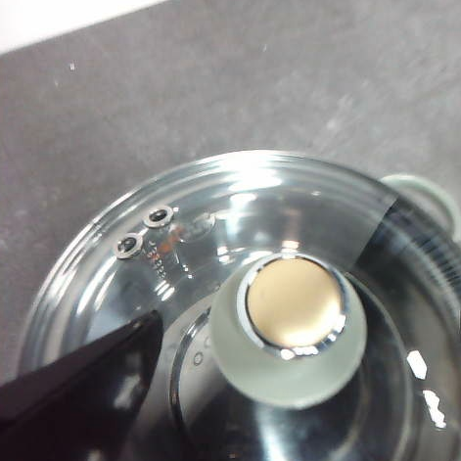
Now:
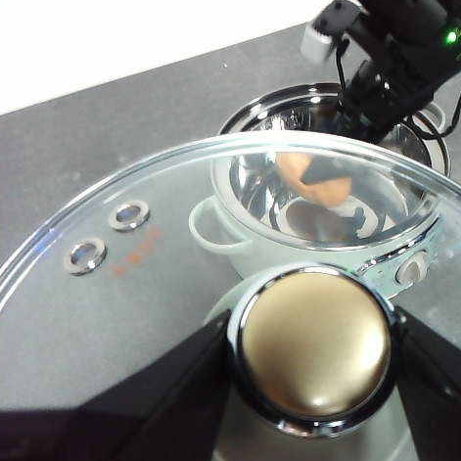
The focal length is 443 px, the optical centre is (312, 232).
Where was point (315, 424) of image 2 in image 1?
moved
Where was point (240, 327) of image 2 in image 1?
moved
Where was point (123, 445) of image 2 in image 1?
on the gripper
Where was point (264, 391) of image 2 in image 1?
moved
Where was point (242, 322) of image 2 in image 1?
moved
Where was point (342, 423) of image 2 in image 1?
moved
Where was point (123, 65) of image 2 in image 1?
out of view
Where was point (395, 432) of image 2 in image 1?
moved
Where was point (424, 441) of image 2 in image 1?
on the gripper
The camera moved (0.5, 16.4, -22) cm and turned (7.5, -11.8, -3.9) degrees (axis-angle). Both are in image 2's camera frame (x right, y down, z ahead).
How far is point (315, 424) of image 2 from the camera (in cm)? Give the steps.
In image 1: it moved, so can't triangulate
Depth ~ 9.9 cm
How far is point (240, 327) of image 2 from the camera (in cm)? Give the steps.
In image 1: it moved, so can't triangulate
Depth ~ 11.1 cm
